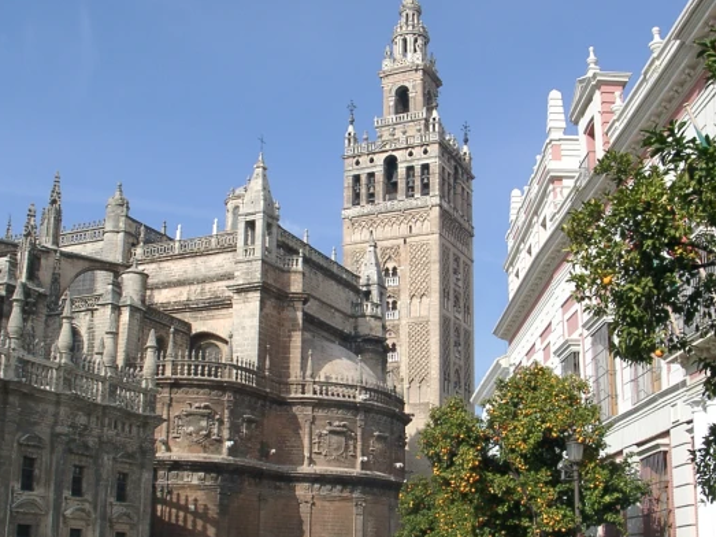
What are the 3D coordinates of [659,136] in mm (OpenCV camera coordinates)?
(2680, -1174, 9171)

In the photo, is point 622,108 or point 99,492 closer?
point 622,108

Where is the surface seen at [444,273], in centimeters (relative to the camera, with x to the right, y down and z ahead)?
(611, 34, 7288)

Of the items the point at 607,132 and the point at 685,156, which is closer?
the point at 685,156

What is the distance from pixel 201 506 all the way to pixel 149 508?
7692 mm

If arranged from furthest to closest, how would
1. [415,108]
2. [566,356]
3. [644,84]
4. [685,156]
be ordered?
[415,108] > [566,356] > [644,84] > [685,156]

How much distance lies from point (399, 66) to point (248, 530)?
148 feet

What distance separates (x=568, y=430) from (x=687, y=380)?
3.21 metres

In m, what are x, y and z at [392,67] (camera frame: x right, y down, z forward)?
(2.63, -15.32, 79.50)

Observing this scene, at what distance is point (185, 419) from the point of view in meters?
42.7

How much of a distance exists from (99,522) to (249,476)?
1220cm

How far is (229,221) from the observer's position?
58322mm

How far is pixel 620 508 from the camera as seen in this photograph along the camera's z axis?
63.3 ft

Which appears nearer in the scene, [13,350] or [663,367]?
[663,367]

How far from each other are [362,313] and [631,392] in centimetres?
3843

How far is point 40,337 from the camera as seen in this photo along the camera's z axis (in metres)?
37.6

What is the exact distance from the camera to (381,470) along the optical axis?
48.6 metres

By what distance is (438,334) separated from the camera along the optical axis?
70.4 metres

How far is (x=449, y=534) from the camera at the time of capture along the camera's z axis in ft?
90.2

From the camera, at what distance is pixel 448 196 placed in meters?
75.4

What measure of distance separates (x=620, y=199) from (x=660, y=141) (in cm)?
101

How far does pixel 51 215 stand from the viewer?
49.9m

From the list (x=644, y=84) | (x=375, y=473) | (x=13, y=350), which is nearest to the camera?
(x=644, y=84)
